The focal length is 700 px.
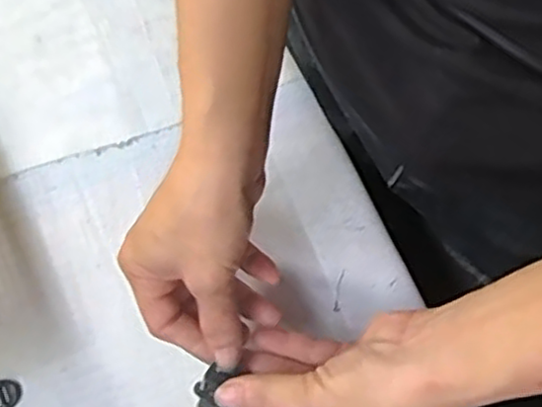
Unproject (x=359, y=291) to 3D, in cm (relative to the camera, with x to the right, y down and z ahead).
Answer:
(5.4, 5.4, 42.8)

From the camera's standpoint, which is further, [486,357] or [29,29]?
[29,29]

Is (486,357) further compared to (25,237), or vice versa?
(25,237)

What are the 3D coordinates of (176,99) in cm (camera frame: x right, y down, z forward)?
(-6.2, -6.8, 46.0)

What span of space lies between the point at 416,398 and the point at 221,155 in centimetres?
13.6

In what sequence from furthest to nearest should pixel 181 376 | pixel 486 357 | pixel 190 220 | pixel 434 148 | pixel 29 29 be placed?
1. pixel 29 29
2. pixel 181 376
3. pixel 434 148
4. pixel 190 220
5. pixel 486 357

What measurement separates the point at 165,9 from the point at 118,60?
0.051 m

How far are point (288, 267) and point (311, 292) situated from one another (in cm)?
2.1

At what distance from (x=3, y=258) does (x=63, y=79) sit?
0.406 ft

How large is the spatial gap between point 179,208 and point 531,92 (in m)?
0.163

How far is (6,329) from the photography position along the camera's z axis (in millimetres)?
417

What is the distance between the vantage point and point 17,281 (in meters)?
0.425

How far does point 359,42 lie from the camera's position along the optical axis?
0.357 meters

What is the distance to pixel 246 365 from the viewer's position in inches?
14.87

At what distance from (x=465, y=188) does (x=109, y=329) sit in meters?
0.220

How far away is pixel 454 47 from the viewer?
0.304 m

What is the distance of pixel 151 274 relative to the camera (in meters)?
0.351

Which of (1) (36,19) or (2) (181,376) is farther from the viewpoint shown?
(1) (36,19)

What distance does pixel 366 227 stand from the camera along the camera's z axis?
44.0cm

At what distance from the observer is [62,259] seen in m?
0.427

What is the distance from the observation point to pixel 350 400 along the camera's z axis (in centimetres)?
31.3

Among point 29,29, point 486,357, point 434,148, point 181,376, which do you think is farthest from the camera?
point 29,29

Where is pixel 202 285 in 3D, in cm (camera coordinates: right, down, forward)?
(-3.2, 3.9, 33.4)
